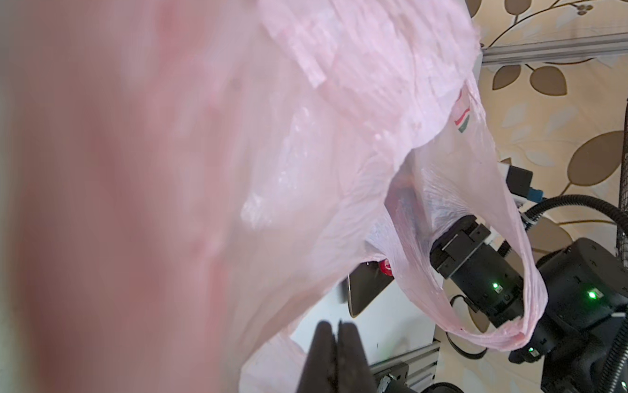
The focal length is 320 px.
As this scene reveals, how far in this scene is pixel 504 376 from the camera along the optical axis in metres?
0.69

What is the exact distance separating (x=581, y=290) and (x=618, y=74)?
69.3 cm

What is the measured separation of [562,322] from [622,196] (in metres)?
0.47

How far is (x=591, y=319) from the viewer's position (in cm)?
25.8

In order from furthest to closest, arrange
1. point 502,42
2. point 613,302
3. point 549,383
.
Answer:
point 502,42, point 549,383, point 613,302

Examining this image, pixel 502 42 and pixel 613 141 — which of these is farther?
pixel 502 42

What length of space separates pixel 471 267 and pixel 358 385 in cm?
28.9

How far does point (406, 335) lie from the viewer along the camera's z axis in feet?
1.99

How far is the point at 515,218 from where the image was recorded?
0.845 feet

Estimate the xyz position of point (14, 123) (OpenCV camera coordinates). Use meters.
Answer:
(-0.153, -0.036, 0.171)

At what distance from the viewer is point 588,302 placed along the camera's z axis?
254mm

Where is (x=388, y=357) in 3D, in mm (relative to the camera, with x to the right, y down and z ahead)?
(132, 255, 558)

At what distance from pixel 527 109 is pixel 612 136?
183 millimetres

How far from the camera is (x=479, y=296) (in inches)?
12.41

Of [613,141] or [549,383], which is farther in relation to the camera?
[613,141]

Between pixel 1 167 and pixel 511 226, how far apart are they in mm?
344

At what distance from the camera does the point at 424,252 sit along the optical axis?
1.067 ft

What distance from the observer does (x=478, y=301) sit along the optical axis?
31.9cm

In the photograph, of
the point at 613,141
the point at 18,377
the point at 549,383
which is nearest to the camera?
the point at 18,377

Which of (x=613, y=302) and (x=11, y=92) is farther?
(x=613, y=302)

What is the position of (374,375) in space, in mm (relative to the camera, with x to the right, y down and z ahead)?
(98, 260, 515)

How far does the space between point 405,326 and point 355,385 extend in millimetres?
576

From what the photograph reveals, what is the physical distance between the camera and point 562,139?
27.06 inches
